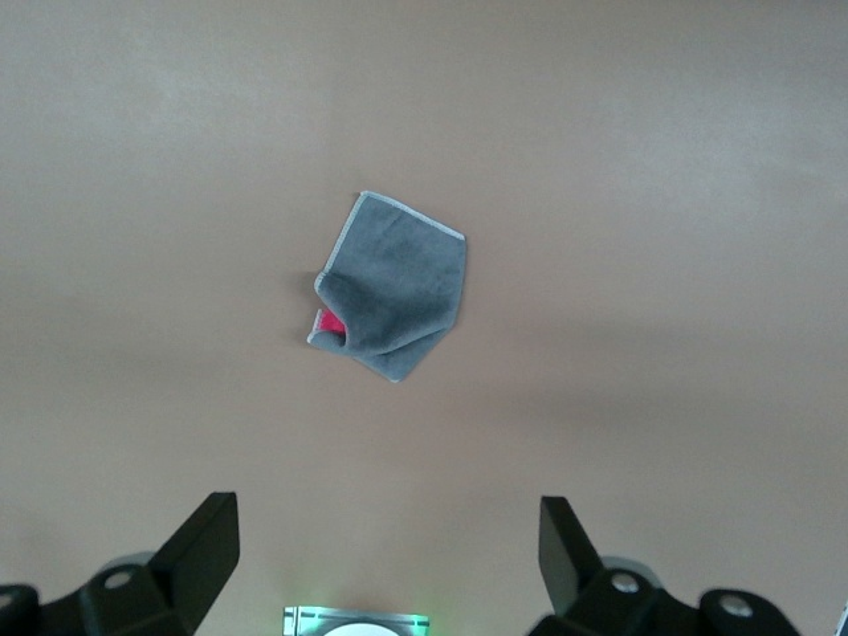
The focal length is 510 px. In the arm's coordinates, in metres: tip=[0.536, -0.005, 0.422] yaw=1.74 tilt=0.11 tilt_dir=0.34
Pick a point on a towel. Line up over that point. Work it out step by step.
Towel: at (398, 286)
Going straight down, the gripper lands at: (406, 289)
Offset right in the image ~ -0.010 m
Offset up in the image ~ 0.003 m
Image right, in the arm's axes = (cos(yaw), sin(yaw)) = (cos(1.74), sin(1.74)) = (-0.168, 0.986)
Image up, in the arm's axes = (-sin(yaw), cos(yaw)) = (-0.986, -0.168)
Move = offset right * image right + offset up * image up = -0.010 * (-0.168, 0.986) + 0.003 * (-0.986, -0.168) = (-0.001, -0.010) m
Target = tip + move = (0.536, -0.005) + (-0.001, -0.010) = (0.535, -0.015) m
Distance to move = sqrt((-0.001)**2 + (-0.010)**2) = 0.010 m
Lined up before the move (within 0.02 m)? 0.010 < 0.02, so yes
